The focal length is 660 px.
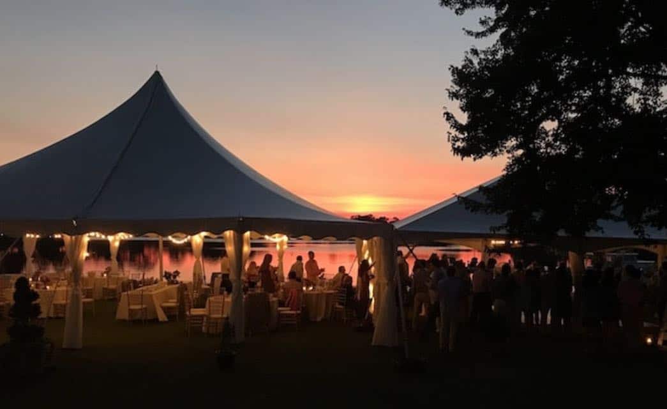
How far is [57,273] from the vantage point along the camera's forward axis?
65.7 feet

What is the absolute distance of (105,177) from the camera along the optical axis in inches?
452

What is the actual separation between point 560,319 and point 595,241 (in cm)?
207

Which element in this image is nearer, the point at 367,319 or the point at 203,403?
the point at 203,403

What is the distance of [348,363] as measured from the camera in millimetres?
9617

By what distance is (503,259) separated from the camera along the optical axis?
55.0 metres

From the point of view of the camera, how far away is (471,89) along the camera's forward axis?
10258 millimetres

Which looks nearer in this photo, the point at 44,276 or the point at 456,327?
the point at 456,327

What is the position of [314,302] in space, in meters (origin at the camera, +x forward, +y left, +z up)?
(14.69, 0.41, -2.19)

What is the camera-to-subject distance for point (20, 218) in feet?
35.0

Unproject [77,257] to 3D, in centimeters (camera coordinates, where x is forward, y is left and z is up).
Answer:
(1090, 424, -88)

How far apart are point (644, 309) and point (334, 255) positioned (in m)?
57.9

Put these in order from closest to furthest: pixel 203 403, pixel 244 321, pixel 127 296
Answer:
1. pixel 203 403
2. pixel 244 321
3. pixel 127 296

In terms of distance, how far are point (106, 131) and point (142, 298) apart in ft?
11.4

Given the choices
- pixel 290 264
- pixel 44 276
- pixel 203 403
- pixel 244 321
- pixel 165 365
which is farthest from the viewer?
pixel 290 264

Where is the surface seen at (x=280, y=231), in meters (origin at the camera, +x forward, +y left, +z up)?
(10.89, 0.88, -0.44)

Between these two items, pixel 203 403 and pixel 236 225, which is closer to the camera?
pixel 203 403

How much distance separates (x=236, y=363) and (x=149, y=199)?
3.38 metres

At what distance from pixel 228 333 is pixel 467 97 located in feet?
16.8

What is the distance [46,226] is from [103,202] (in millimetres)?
952

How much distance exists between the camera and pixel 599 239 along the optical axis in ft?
44.6

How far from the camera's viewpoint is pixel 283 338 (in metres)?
12.0

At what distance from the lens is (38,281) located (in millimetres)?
15609
